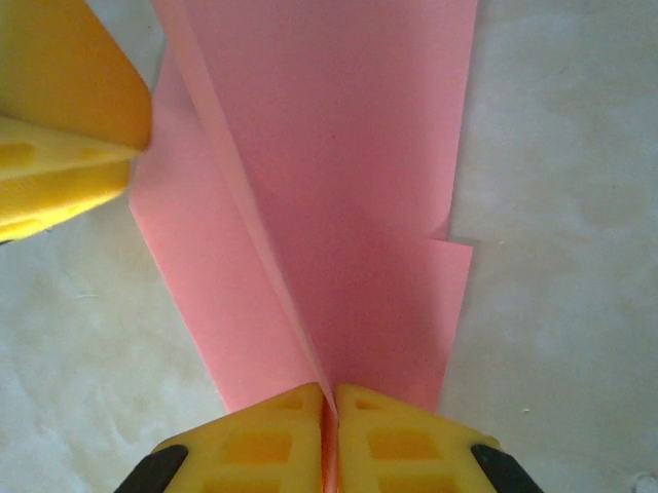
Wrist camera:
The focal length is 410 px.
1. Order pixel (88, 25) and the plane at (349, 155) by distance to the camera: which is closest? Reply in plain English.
Pixel (88, 25) is closer to the camera.
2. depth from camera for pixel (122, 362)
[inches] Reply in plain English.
I'd estimate 4.8 inches.
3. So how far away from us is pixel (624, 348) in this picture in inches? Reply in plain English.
The depth is 3.1 inches.
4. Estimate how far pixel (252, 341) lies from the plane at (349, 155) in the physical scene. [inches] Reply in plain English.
Around 2.1 inches.
